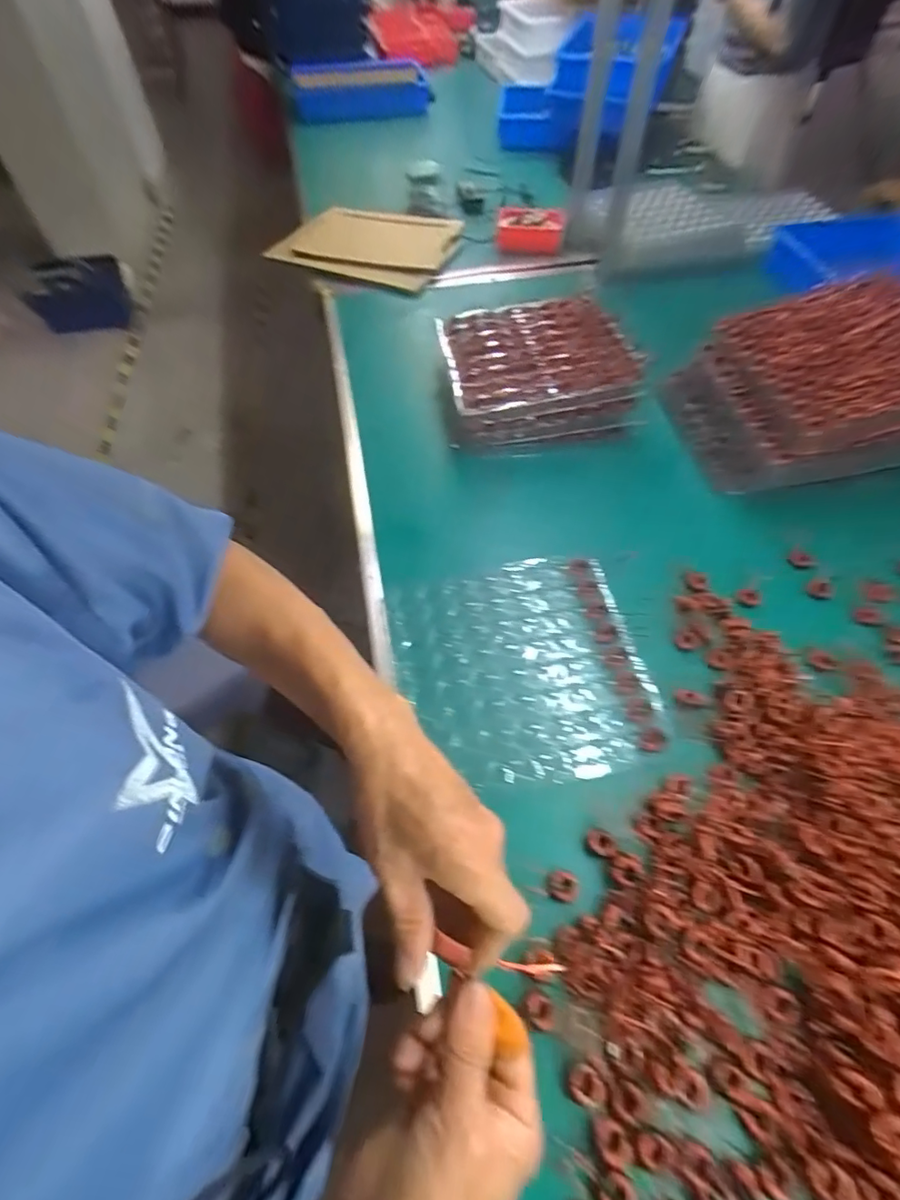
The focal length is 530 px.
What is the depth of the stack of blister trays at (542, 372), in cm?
88.8
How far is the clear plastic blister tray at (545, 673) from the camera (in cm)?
63.0
